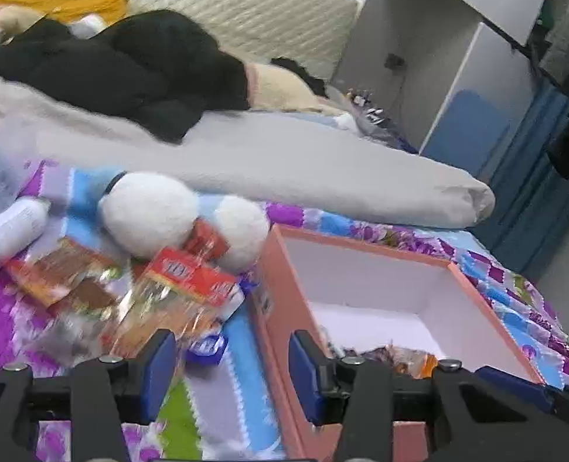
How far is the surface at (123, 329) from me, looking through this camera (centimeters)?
45.2
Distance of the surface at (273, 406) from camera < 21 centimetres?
No
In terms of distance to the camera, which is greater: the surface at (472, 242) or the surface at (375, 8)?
surface at (375, 8)
